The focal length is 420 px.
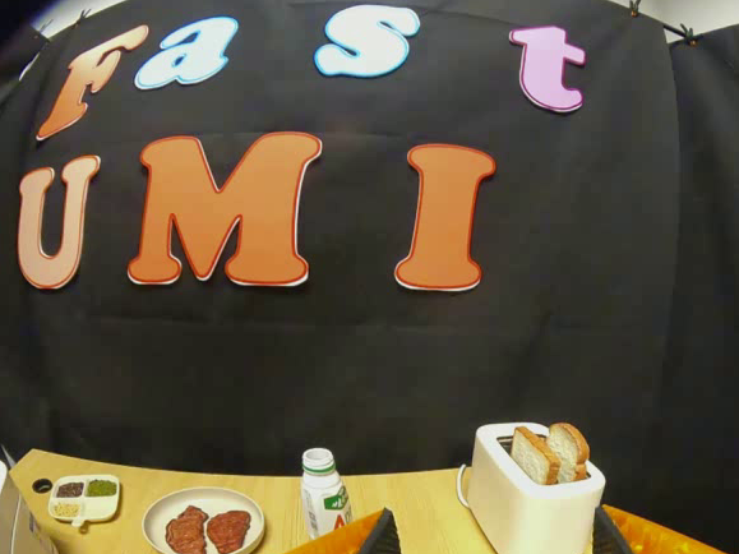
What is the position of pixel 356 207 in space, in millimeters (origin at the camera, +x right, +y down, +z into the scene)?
(-29, -148, 767)

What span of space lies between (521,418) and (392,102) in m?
0.817

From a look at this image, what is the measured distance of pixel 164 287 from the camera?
72.8cm

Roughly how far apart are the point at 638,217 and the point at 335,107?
748 millimetres

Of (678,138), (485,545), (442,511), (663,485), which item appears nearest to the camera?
(485,545)

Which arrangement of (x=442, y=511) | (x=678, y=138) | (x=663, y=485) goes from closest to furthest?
(x=442, y=511)
(x=663, y=485)
(x=678, y=138)

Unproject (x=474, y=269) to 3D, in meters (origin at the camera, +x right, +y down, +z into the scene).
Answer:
(0.207, -0.017, 0.796)

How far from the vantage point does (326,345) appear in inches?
30.53

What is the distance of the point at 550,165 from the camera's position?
0.807 metres

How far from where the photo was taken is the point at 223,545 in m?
0.458

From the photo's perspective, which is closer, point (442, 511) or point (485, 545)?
point (485, 545)

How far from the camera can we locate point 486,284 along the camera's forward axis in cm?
79.8

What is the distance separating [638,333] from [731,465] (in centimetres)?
43.2

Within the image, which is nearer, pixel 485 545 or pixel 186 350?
pixel 485 545

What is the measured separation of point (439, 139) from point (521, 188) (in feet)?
0.680

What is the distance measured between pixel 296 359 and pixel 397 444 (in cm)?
29.6

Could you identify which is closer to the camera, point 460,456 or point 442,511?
point 442,511

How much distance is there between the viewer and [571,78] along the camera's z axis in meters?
0.807

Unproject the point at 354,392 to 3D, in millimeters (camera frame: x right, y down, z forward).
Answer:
(-38, 255, 784)

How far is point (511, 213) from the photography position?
0.799 metres

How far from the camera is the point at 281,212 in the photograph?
2.461ft

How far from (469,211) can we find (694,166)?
2.118 ft

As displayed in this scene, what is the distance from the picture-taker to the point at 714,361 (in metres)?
0.633
